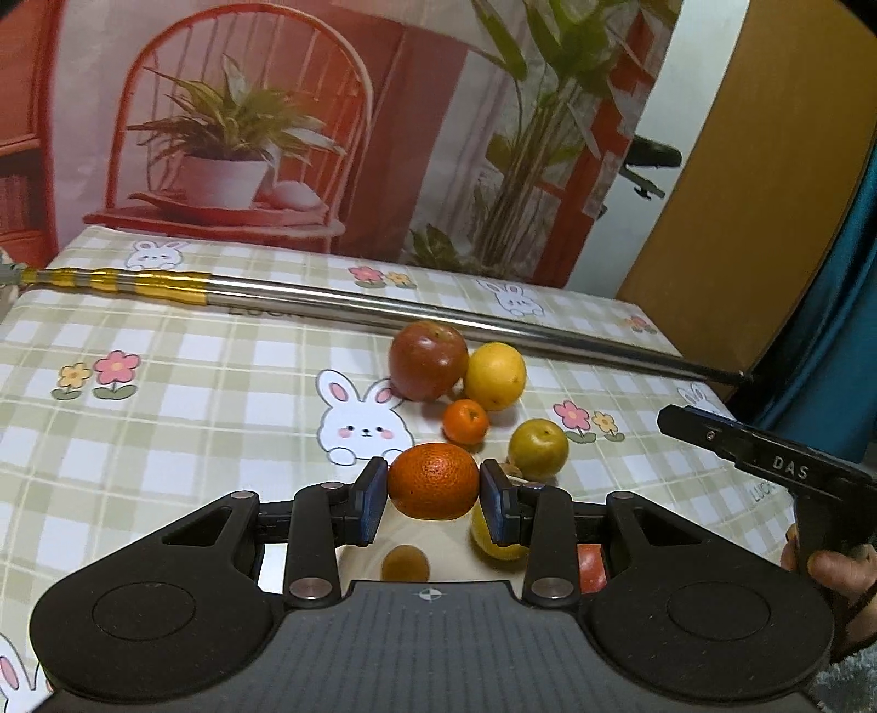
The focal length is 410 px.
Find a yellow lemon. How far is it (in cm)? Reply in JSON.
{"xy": [494, 376], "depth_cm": 30.8}
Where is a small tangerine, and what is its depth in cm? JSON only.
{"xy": [465, 420], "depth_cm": 29.0}
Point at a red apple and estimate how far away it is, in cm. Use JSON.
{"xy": [428, 360], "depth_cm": 29.4}
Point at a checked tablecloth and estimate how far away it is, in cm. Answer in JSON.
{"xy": [164, 412], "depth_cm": 23.5}
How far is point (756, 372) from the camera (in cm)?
58.2
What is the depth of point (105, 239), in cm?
35.8
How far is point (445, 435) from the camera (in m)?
0.304
